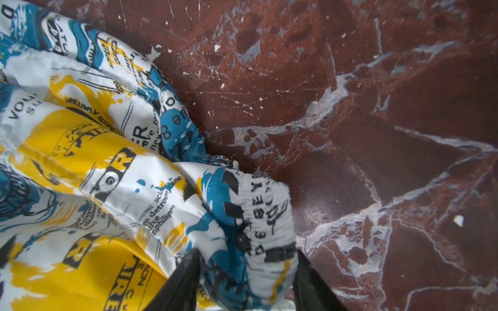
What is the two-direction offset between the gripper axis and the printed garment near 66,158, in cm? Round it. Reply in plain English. Shift 11 centimetres left and 4 centimetres up.
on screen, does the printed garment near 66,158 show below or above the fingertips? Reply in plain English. In the frame, the printed garment near 66,158 is above the fingertips.
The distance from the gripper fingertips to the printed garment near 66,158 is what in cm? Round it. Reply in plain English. Around 12 centimetres, I'd say.
